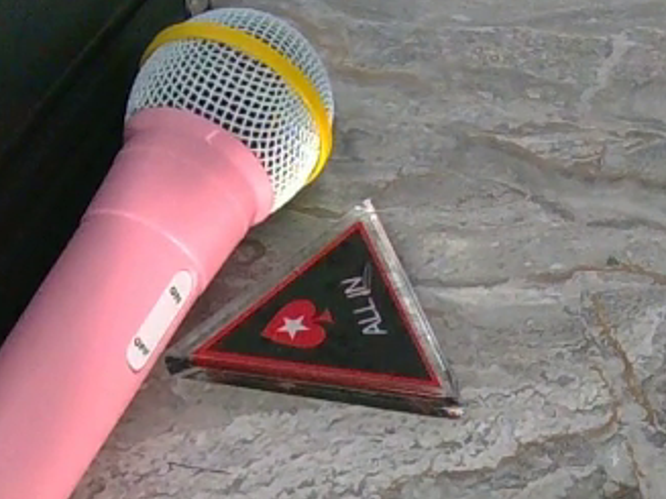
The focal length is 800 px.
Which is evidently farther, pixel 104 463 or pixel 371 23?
pixel 371 23

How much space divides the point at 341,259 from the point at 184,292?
0.141ft

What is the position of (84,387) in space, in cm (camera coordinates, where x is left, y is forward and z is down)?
(4.9, 16.4, 2.8)

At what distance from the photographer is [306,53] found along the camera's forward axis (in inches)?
8.46

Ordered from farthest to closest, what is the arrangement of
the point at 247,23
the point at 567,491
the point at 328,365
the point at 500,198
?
the point at 500,198 > the point at 247,23 > the point at 328,365 > the point at 567,491

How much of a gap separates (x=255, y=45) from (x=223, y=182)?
3.6 centimetres

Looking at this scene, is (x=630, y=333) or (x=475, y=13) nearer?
(x=630, y=333)

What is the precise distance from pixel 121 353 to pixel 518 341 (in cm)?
9.3

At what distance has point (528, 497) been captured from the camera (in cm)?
16.5

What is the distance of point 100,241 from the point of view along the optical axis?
177 mm

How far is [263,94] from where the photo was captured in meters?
0.200

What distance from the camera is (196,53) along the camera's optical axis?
20.0 cm

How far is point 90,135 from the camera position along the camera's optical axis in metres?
0.210

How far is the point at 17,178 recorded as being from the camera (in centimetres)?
18.5

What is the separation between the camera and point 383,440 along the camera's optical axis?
178 mm

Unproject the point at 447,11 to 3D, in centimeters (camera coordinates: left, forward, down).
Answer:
(-4.4, 30.9, -9.0)

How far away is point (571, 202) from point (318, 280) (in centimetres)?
8.1

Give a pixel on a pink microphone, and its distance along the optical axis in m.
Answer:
(86, 359), 0.166 m

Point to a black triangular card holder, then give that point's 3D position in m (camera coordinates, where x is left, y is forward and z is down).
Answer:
[318, 326], at (0.003, 0.195, 0.019)
